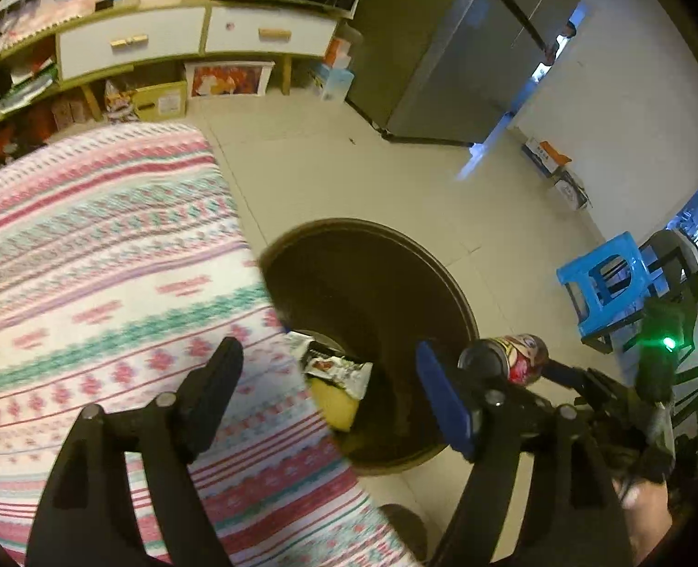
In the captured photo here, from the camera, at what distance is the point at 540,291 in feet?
3.104

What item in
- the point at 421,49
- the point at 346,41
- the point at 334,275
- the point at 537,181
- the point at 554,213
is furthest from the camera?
the point at 537,181

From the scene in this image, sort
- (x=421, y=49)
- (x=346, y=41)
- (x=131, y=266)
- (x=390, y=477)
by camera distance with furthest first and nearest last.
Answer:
(x=346, y=41)
(x=421, y=49)
(x=390, y=477)
(x=131, y=266)

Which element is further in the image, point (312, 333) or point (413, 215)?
point (413, 215)

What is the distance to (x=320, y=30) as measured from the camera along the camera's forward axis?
2.298ft

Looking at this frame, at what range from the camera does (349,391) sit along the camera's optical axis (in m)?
0.415

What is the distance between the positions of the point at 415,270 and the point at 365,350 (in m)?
0.193

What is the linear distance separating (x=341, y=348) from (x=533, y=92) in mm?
3063

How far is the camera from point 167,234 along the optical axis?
0.188 m

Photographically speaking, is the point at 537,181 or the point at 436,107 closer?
the point at 436,107

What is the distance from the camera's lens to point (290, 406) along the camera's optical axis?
0.170 metres

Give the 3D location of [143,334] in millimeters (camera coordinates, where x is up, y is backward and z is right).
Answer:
(-35, -146, -132)

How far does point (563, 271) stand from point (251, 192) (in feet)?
4.452

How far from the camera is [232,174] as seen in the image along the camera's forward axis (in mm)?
646

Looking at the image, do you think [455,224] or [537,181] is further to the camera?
[537,181]

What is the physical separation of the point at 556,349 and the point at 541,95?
256.8 centimetres

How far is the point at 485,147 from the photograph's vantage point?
1.535 m

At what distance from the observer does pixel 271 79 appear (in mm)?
915

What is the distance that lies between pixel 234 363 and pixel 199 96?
1.068m

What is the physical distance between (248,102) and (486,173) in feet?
3.906

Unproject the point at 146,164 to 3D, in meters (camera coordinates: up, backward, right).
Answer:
(0.113, -0.203, -0.194)

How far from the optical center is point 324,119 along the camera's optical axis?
936mm

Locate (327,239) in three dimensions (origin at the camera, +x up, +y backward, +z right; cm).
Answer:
(4.7, -30.0, -2.3)
